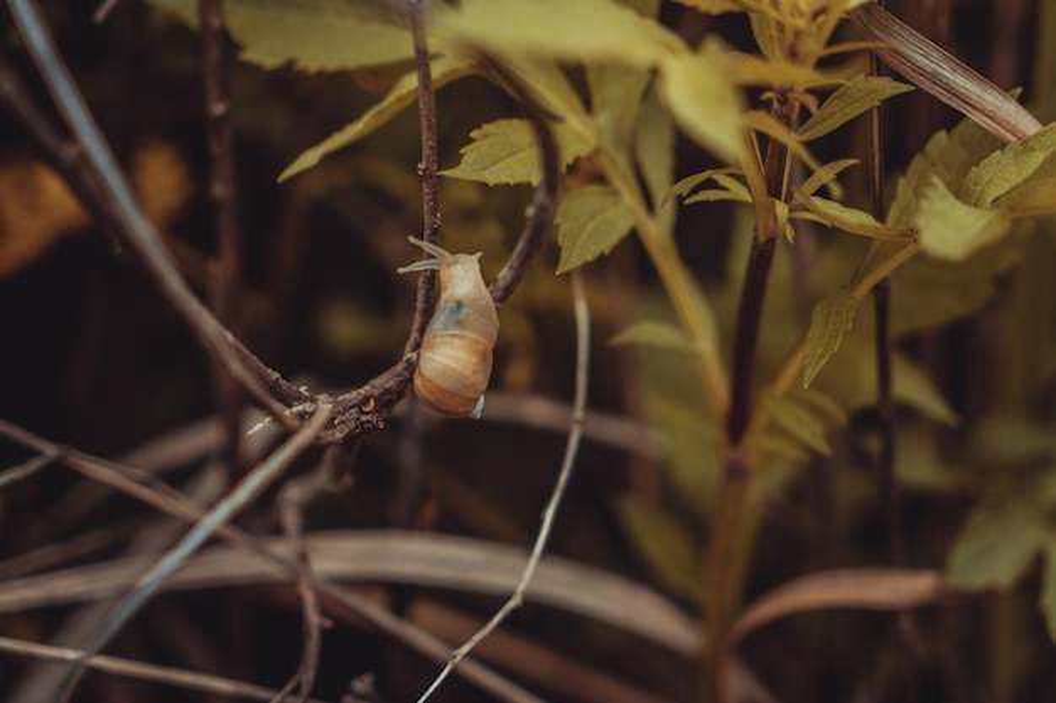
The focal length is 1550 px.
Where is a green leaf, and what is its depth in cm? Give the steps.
Position in the image: (380, 112)
Edge pixels: (279, 177), (464, 58)
Size in pixels = sqrt((464 - 279)^2 + (177 - 58)^2) = 220 px
True size ≈ 2.7 cm
Depth = focal length * true size / size in pixels = 1550 * 2.7 / 220 = 19.0 cm
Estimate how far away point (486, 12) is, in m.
0.130
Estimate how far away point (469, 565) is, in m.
0.253
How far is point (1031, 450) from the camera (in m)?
0.265
